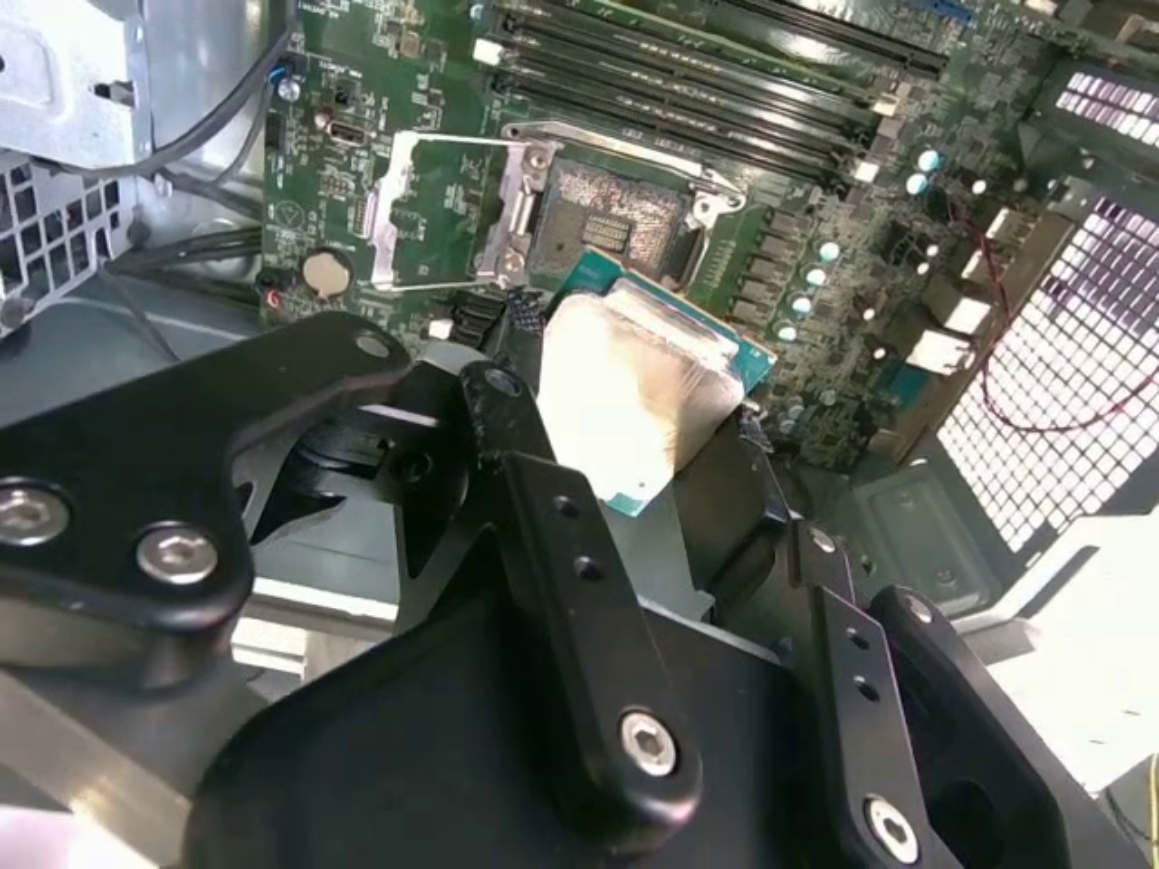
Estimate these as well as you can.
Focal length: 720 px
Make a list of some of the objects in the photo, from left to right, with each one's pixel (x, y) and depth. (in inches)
1. black cable: [145, 259], 12.5 in
2. black cable: [156, 162], 9.0 in
3. black cable: [189, 183], 12.2 in
4. black cable: [223, 243], 12.7 in
5. black cable: [243, 296], 13.4 in
6. green computer motherboard: [801, 174], 11.3 in

